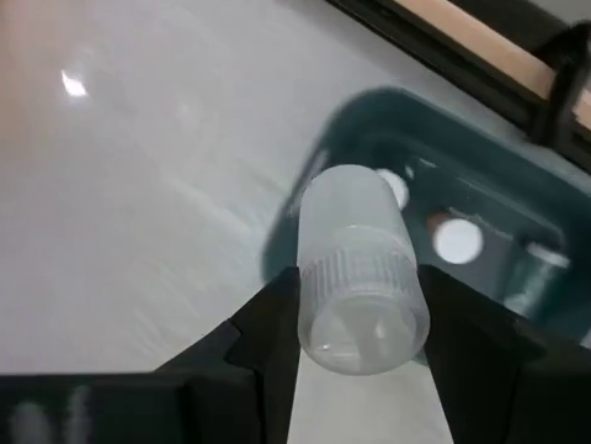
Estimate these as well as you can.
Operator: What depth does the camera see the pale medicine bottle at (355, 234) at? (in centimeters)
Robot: 10.3 cm
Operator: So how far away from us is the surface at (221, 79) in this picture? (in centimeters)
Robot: 31.5 cm
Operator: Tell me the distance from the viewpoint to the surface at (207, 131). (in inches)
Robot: 12.8 in
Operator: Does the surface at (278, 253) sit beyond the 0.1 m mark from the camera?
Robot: yes
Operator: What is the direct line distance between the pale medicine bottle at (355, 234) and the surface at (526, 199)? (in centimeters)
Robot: 21.7 cm
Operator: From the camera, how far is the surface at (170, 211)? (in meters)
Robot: 0.342 m
